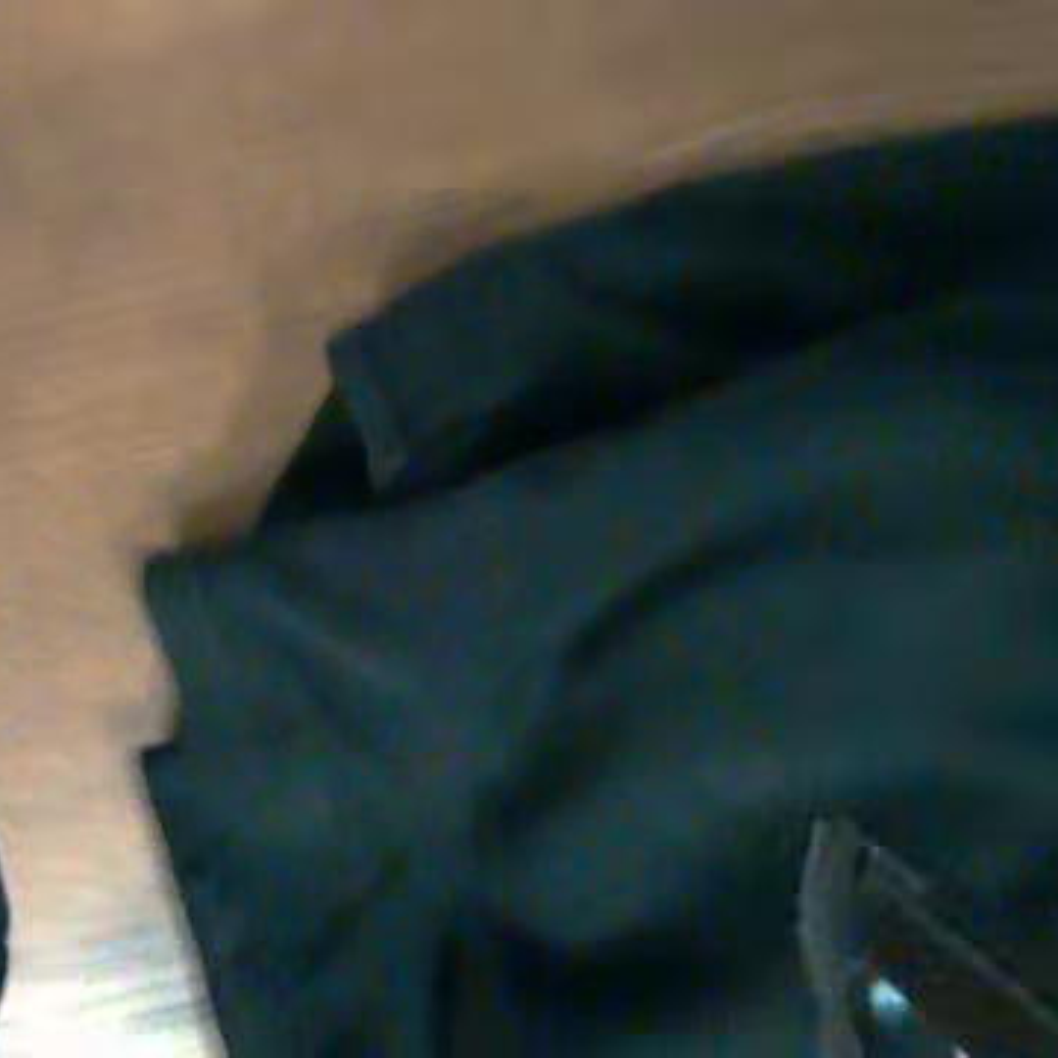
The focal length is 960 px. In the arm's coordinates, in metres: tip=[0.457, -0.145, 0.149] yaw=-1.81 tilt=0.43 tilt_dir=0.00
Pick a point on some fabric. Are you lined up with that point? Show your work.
Fabric: at (803, 515)
Spot straight below the gripper: (471, 646)
Gap right in the image ≈ 0.079 m
Gap up in the image ≈ 0.033 m
Image right, in the arm's axes = (cos(yaw), sin(yaw)) = (cos(-1.81), sin(-1.81)) = (-0.237, -0.972)
Image up, in the arm's axes = (-sin(yaw), cos(yaw)) = (0.972, -0.237)
Move = gap right * image right + gap up * image up = 0.079 * (-0.237, -0.972) + 0.033 * (0.972, -0.237) = (0.013, -0.085) m
Target = tip + move = (0.457, -0.145) + (0.013, -0.085) = (0.470, -0.230) m
Distance to move = sqrt(0.013^2 + (-0.085)^2) = 0.086 m
Lined up (within 0.02 m)? 0.086 >= 0.02, so no
